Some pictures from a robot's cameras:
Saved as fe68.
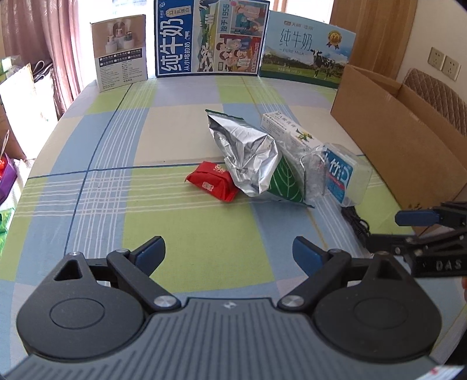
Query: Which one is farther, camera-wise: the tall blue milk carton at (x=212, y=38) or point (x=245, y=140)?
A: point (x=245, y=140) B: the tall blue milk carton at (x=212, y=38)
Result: B: the tall blue milk carton at (x=212, y=38)
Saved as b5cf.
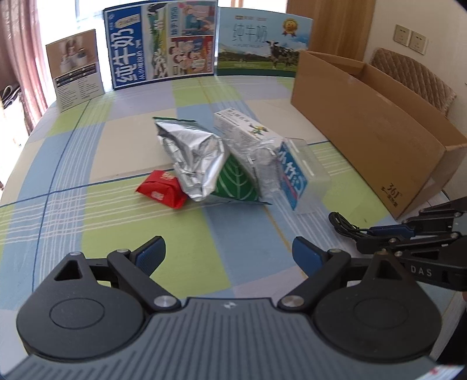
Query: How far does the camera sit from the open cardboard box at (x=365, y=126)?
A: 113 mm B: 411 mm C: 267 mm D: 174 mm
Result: C: 267 mm
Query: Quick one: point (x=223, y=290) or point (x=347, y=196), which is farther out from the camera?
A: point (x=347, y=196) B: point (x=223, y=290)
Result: A: point (x=347, y=196)
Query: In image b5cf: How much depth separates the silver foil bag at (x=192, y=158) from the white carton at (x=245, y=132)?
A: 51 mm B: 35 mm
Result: A: 51 mm
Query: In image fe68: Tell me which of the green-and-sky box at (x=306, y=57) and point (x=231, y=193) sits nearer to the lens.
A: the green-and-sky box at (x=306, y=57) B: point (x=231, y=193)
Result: B: point (x=231, y=193)
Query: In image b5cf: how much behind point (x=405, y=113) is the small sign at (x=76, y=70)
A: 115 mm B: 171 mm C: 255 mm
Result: B: 171 mm
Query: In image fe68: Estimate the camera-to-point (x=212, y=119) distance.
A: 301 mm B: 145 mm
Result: A: 301 mm
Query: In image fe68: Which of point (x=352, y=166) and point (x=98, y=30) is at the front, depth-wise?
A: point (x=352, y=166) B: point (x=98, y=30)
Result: A: point (x=352, y=166)
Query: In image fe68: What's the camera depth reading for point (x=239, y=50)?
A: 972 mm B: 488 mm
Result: B: 488 mm
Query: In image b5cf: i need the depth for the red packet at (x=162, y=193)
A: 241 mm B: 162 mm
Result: A: 241 mm
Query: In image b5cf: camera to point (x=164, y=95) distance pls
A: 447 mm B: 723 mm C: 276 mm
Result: A: 447 mm
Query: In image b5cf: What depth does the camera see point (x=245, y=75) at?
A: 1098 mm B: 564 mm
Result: B: 564 mm
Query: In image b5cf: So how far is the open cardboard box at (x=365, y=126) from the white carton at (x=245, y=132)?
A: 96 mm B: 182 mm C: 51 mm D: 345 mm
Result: B: 182 mm
